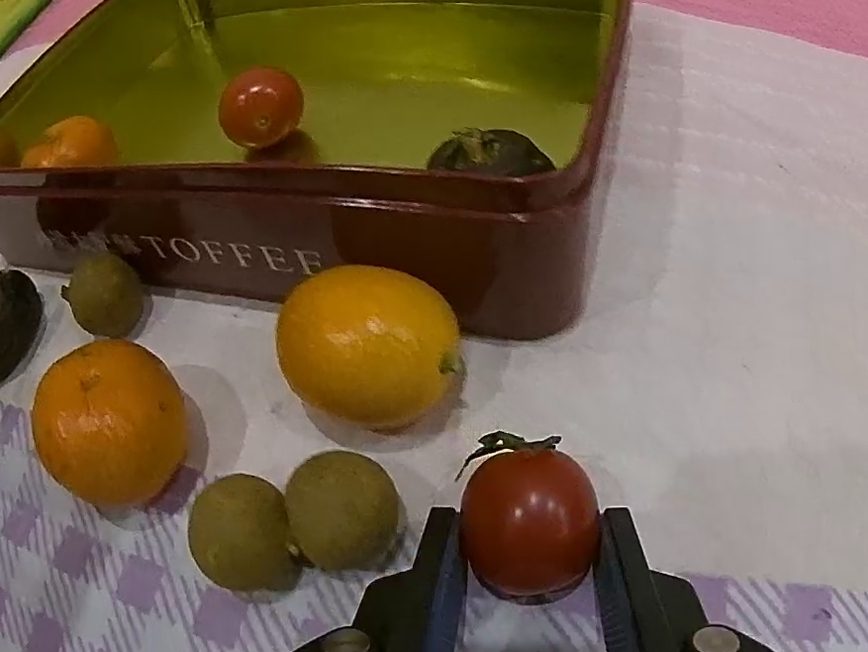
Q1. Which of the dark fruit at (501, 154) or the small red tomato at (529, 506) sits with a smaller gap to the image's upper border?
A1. the dark fruit

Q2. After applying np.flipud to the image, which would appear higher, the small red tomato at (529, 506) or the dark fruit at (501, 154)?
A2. the small red tomato

